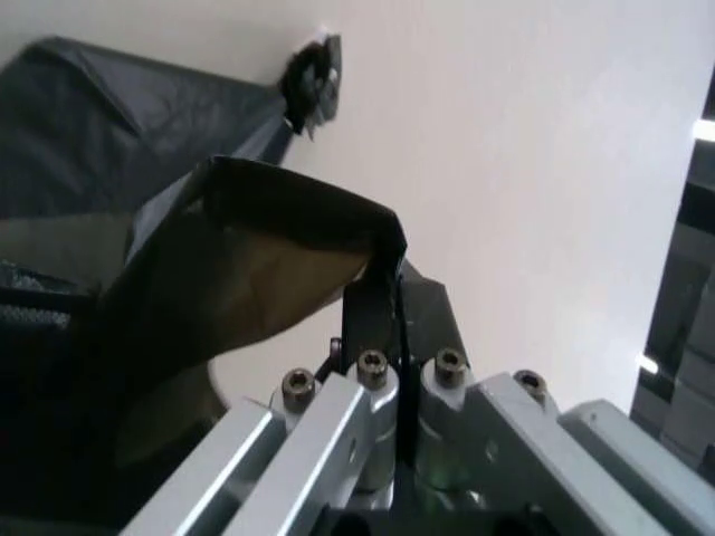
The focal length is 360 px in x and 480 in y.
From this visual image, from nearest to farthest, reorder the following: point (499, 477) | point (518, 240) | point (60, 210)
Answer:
point (499, 477)
point (60, 210)
point (518, 240)

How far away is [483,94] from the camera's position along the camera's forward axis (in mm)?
569

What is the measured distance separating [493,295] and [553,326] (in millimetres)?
273

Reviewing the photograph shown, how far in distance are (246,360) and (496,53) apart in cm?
49.9

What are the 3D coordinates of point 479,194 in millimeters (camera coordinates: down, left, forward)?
(-101, -219, 643)

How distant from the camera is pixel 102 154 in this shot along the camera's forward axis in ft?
0.886

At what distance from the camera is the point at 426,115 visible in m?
0.515

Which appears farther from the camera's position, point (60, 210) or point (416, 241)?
point (416, 241)

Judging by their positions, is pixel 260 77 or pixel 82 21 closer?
pixel 82 21

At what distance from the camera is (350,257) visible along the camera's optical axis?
0.432 ft

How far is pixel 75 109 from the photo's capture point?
261 millimetres

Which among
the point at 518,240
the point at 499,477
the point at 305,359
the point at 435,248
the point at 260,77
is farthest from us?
the point at 518,240

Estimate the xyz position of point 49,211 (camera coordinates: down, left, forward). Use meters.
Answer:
(-0.032, 0.218, 0.252)

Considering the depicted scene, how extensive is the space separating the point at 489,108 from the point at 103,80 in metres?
0.525

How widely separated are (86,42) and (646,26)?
102.1 centimetres

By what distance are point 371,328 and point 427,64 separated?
1.482ft

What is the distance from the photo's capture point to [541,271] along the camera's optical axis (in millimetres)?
869

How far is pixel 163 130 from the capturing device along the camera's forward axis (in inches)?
11.52

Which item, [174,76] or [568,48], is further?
[568,48]

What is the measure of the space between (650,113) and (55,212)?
1127mm

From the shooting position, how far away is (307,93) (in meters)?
0.357

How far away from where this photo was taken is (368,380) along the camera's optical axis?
0.294 ft

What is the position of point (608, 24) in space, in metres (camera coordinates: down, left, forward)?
(-0.363, -0.493, 0.703)
